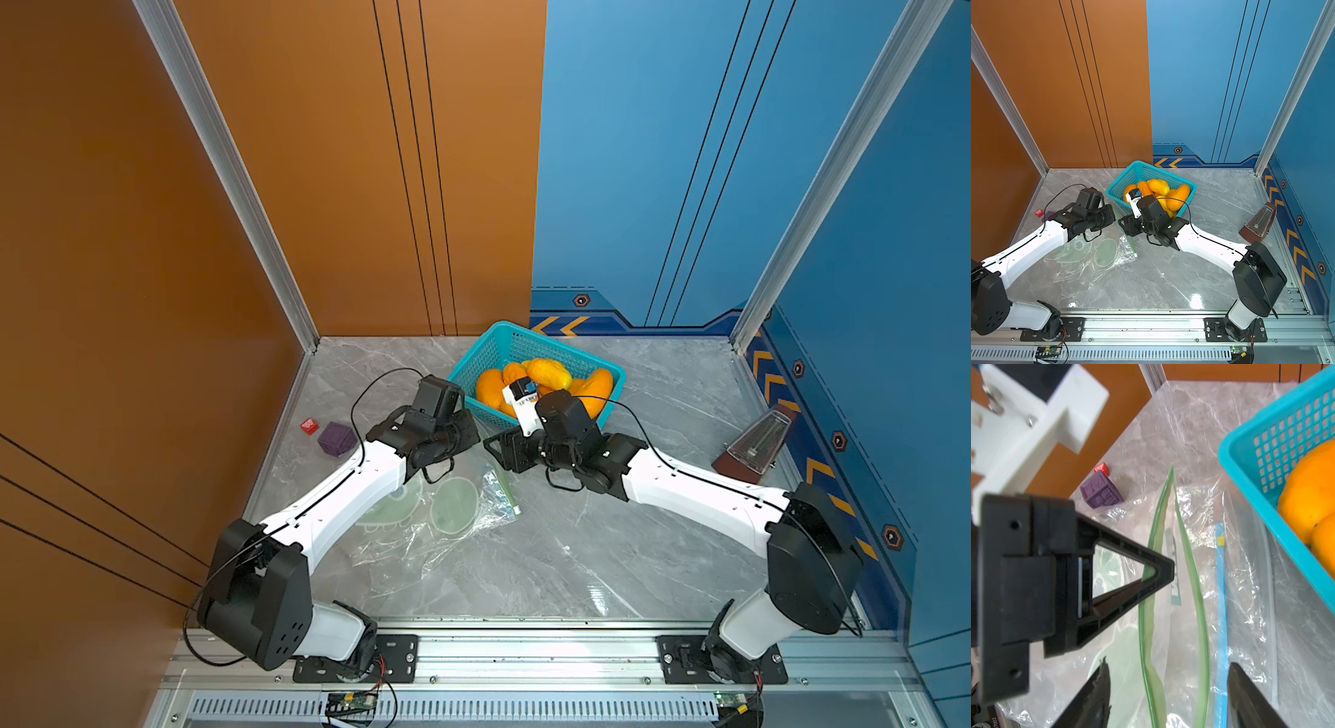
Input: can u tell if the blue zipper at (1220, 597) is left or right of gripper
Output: right
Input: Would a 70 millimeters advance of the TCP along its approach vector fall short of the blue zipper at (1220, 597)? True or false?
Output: true
